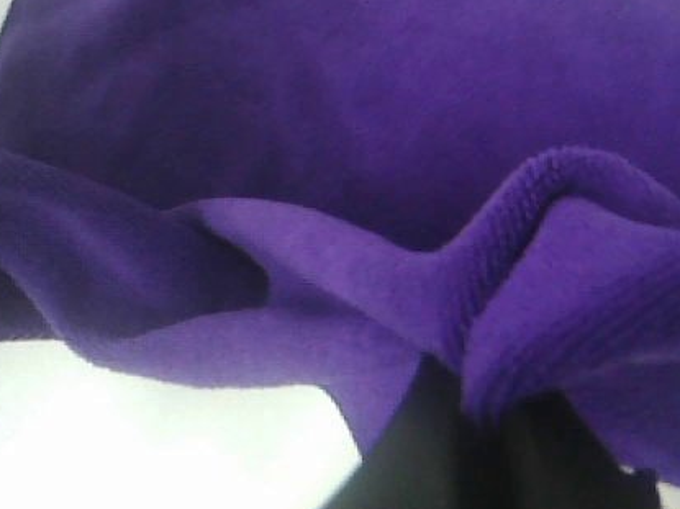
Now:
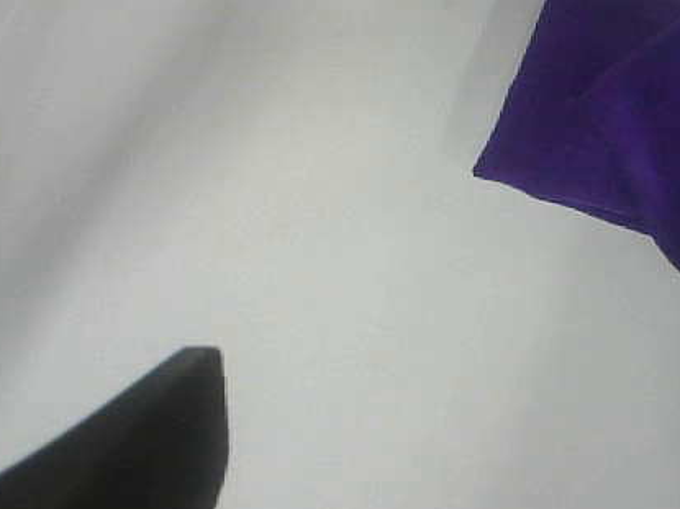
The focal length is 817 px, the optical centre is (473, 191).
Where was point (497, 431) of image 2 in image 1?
out of view
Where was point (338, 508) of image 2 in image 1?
out of view
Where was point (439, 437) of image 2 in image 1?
out of view
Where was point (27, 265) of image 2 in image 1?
out of view
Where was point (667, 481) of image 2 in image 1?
out of view
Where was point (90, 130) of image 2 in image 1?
out of view
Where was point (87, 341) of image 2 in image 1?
out of view
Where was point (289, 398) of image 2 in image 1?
out of view
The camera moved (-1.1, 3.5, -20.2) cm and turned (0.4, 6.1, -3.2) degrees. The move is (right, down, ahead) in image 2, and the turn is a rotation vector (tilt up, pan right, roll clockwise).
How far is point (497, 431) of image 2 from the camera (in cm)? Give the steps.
Same point in image 1: out of view, so can't triangulate
Depth ≈ 39.5 cm
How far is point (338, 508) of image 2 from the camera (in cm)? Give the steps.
Same point in image 1: out of view, so can't triangulate
Depth ≈ 40.0 cm
